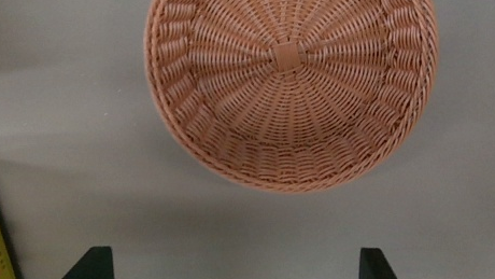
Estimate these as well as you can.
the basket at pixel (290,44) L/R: right
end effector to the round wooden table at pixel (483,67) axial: can't see any round wooden table
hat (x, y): not in frame
